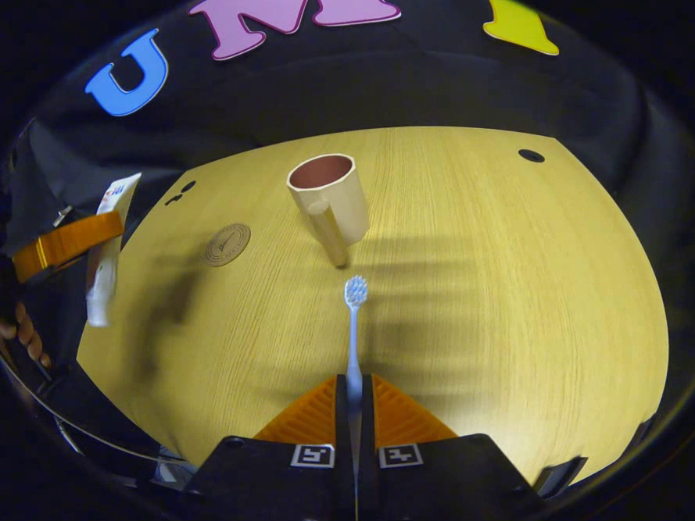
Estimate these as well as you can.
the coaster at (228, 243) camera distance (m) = 0.372
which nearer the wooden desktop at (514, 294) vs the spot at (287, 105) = wooden desktop at (514, 294)
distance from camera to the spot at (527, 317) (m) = 0.201
